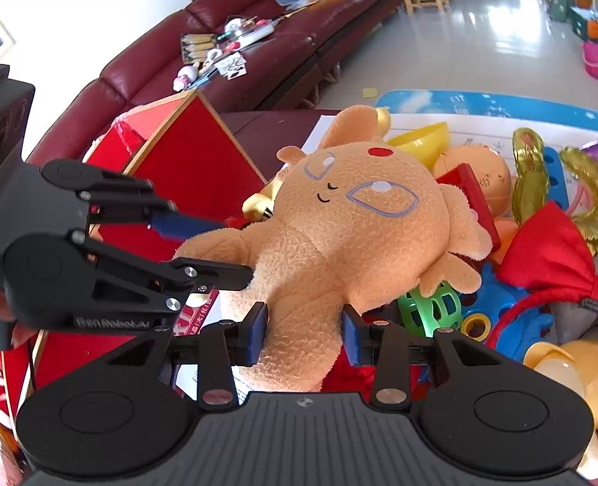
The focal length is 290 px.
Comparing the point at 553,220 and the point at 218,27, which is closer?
the point at 553,220

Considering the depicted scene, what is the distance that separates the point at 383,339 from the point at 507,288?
0.502ft

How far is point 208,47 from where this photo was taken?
1.34 meters

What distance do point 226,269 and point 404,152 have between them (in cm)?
14.1

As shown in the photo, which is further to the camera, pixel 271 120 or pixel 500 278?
pixel 271 120

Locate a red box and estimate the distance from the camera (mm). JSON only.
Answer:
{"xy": [186, 158], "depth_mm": 311}

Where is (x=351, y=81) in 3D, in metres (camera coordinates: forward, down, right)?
(1.452, -0.900, 0.290)

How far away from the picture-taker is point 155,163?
280 mm

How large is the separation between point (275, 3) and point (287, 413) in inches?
86.97

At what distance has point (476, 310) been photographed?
0.18 m

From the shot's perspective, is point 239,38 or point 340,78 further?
point 340,78

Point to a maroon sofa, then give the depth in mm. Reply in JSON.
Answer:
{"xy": [277, 61], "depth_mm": 1132}

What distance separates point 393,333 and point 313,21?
66.30 inches

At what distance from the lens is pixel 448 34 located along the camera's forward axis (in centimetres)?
138.6

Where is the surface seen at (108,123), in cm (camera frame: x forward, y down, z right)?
(120.3, -61.4, -98.6)

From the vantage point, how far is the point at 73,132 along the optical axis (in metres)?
1.07

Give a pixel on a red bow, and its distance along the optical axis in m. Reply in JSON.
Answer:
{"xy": [550, 253], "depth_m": 0.153}

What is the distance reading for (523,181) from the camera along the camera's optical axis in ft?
0.65

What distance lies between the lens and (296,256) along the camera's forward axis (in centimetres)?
17.1

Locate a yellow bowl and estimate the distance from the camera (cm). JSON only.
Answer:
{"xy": [423, 138], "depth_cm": 29.8}

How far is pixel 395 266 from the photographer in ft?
0.52

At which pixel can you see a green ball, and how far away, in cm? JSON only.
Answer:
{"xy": [431, 308], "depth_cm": 17.2}
